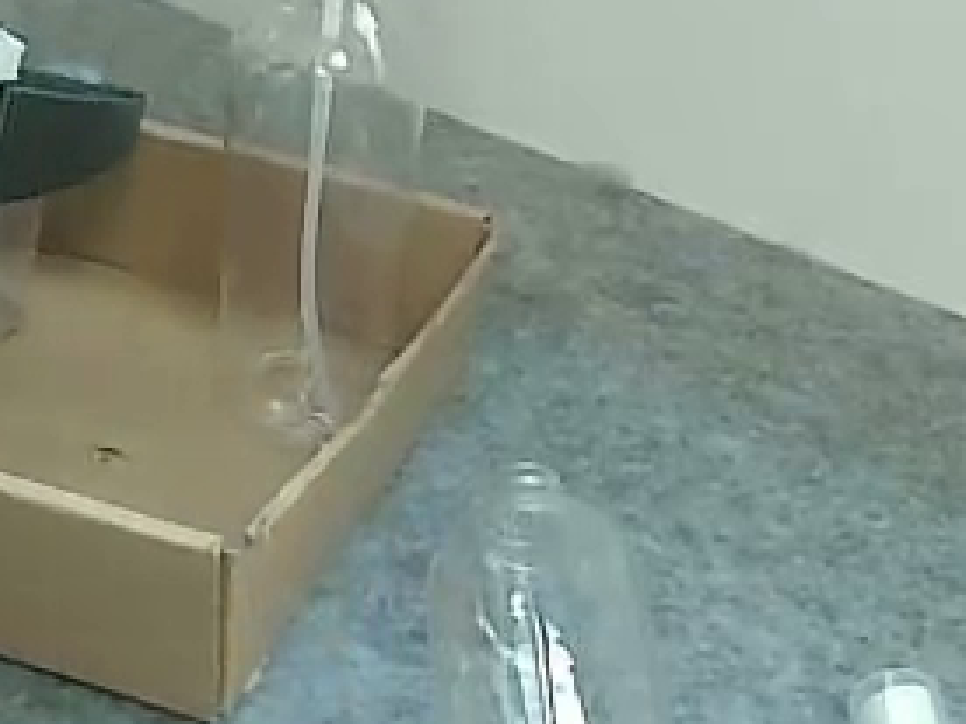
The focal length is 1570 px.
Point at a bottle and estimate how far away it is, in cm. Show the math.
Pixel: (320, 141)
Opposite edges: (229, 91), (401, 95)
Span in the image = √((401 − 229)² + (95 − 91)²) = 172 px
Actual span ≈ 3.5 cm
Distance = focal length × actual span ÷ span in the image = 1570 × 3.5 ÷ 172 = 31.9 cm
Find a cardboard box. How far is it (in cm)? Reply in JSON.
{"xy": [54, 494], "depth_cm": 26.4}
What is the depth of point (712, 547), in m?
0.351
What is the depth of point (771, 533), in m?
0.359
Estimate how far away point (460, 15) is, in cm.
50.2
